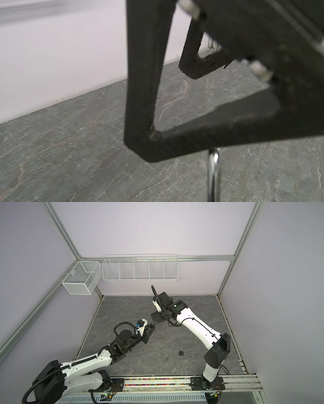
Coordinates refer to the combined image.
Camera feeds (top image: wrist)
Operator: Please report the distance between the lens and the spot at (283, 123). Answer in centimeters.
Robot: The camera is 6.0 cm from the spot at (283, 123).
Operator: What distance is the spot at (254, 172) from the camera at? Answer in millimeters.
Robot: Depth: 390 mm.
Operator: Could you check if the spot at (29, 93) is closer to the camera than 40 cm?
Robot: no
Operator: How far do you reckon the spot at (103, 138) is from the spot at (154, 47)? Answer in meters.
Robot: roughly 0.416 m
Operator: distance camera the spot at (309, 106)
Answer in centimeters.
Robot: Close to 5.3 cm.
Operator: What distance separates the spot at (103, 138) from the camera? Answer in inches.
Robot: I'd say 18.2 in.
